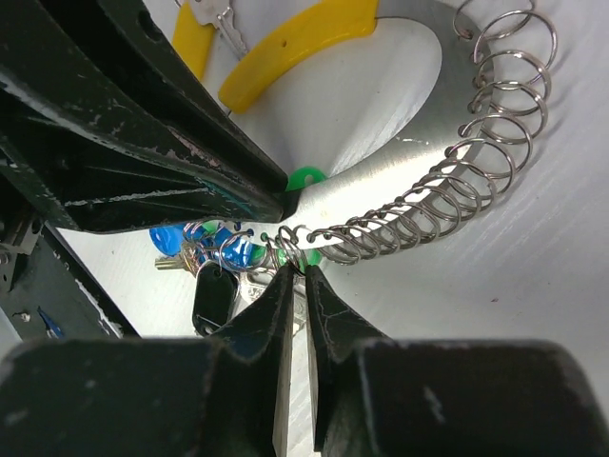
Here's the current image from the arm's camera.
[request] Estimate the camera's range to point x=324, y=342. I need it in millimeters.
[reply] 75 millimeters
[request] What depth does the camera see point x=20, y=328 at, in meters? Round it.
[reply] 0.33 meters
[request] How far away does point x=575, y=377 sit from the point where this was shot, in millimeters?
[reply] 32 millimeters
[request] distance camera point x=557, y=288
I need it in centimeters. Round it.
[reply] 12 centimeters
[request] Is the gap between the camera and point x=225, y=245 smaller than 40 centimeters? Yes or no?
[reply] Yes
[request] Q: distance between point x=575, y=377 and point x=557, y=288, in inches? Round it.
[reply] 4 inches
